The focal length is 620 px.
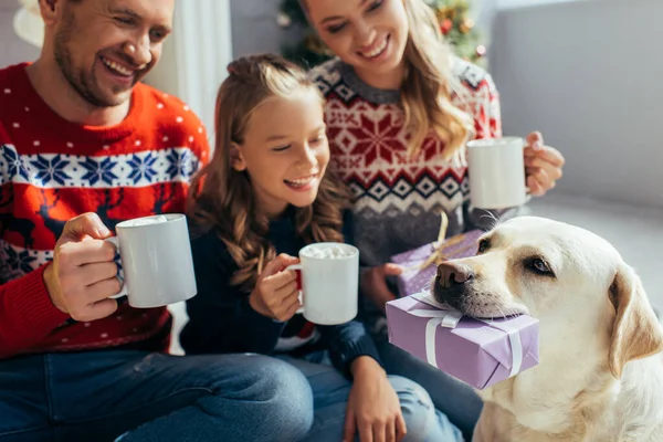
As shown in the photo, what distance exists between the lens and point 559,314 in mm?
943

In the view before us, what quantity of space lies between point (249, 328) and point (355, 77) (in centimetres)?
71

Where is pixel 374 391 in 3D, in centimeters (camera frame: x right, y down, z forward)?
(9, 35, 126)

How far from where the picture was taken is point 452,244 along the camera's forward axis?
55.5 inches

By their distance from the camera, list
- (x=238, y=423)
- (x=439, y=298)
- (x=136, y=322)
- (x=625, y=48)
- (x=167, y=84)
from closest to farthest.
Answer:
1. (x=439, y=298)
2. (x=238, y=423)
3. (x=136, y=322)
4. (x=167, y=84)
5. (x=625, y=48)

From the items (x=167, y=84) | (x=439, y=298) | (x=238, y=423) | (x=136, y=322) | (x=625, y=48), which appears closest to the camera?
(x=439, y=298)

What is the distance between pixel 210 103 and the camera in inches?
96.0

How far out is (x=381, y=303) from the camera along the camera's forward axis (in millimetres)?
1507

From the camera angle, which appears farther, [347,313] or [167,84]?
[167,84]

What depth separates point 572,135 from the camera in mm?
3959

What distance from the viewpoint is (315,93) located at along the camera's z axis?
1.45m

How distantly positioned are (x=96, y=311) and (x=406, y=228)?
818 mm

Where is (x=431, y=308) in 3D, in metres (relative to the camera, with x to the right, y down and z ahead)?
(0.15, 0.13, 0.91)

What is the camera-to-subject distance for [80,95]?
1.35 metres

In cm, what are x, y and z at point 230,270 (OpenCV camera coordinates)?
(-22, 11, 139)

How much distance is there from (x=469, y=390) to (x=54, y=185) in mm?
1009

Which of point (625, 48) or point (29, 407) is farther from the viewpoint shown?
point (625, 48)

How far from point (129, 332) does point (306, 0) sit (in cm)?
91

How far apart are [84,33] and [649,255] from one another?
252cm

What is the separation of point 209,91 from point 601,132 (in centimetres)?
253

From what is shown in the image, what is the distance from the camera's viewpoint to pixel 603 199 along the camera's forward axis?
382 centimetres

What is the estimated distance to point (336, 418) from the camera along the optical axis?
1.29 metres

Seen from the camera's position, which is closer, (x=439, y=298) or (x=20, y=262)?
(x=439, y=298)
